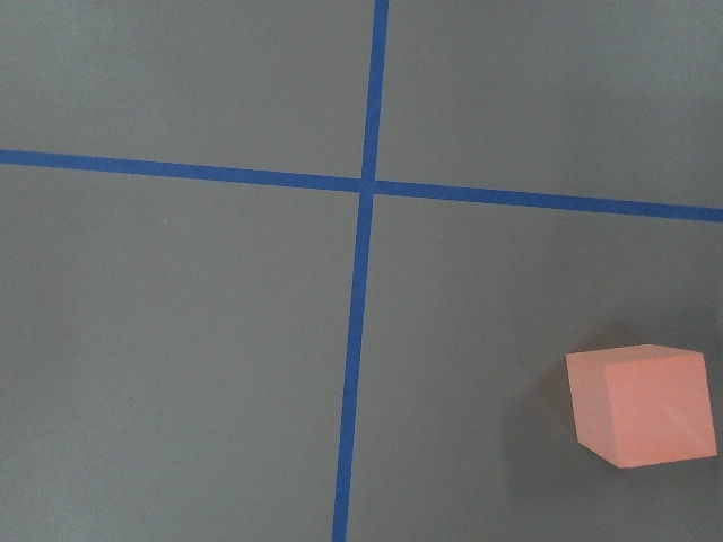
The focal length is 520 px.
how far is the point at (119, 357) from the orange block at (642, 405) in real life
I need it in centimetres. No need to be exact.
approximately 34 cm
